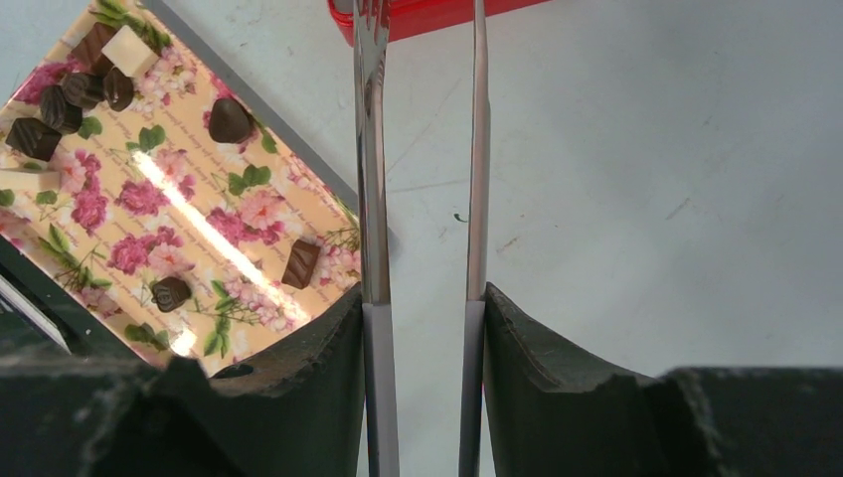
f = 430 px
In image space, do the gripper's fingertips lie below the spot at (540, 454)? no
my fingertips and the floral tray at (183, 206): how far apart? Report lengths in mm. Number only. 283
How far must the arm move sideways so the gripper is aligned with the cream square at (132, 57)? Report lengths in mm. 220 to the left
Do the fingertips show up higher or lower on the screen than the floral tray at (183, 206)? lower
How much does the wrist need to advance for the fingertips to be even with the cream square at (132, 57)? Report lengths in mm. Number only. 228
